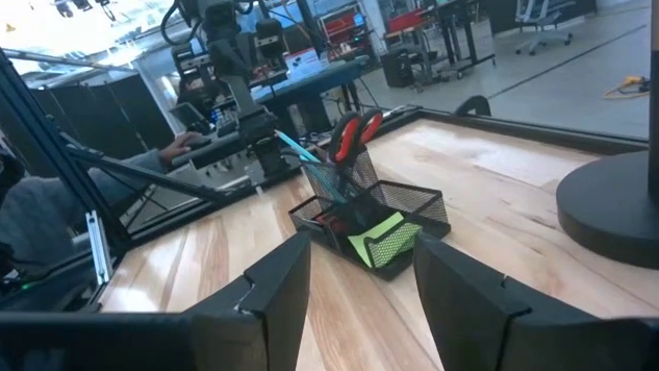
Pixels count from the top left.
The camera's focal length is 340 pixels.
Operator: How much farther from the viewer is the spot at pixel (x=464, y=13) than the spot at pixel (x=483, y=276)? In millimeters, please. Format: JSON
Robot: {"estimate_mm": 4595}
Operator: The spot at pixel (x=172, y=233): less than 1100 mm from camera? Format: JSON
Robot: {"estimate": true}
Operator: In terms of distance from the camera, does the spot at pixel (x=135, y=246) exceed the spot at pixel (x=611, y=206)? Format: JSON
Robot: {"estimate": true}
Operator: If you measured straight from the spot at pixel (x=483, y=276) to the spot at pixel (x=643, y=189) with a ruler, what would you get? In millimeters, please. Format: JSON
Robot: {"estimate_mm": 328}
Operator: depth from camera for the spot at pixel (x=643, y=189)
In millimeters, please. Format: JSON
Robot: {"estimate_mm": 293}
Operator: What's the range from the camera to the spot at pixel (x=95, y=153)? In millimeters, please. Format: JSON
Robot: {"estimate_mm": 649}
